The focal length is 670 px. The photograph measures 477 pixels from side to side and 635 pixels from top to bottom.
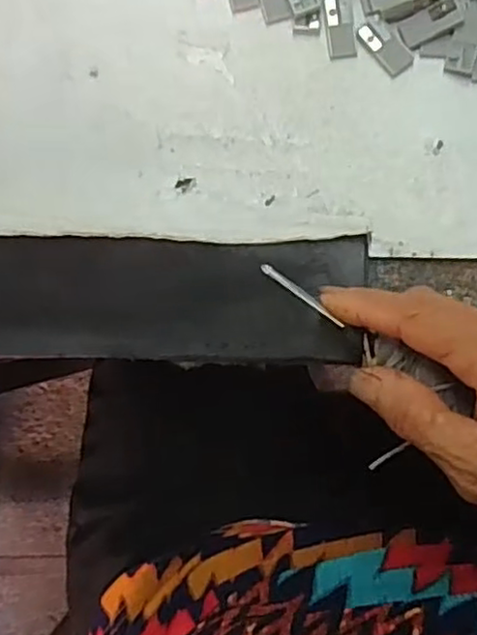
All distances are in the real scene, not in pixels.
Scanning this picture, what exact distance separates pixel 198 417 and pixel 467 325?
235mm

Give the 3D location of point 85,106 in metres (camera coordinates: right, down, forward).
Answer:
(-0.069, -0.098, 0.314)

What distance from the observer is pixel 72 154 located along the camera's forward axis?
31.3 centimetres

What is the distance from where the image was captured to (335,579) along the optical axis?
314 millimetres

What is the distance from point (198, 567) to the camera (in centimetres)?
35.9

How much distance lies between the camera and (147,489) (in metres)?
0.417

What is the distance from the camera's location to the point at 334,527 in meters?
0.402

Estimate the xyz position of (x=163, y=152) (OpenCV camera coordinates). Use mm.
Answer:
(-33, -77, 310)

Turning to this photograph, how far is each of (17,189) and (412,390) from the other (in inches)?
7.67

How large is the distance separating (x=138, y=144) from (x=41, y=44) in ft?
0.215

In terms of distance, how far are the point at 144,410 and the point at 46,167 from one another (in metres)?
0.170

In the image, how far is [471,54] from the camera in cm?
28.5

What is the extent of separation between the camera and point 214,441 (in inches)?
16.70

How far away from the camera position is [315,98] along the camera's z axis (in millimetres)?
303

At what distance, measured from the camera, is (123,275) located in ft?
0.985

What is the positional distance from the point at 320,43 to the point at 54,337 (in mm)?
180

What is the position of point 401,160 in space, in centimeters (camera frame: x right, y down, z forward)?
(7.5, -7.2, 29.5)
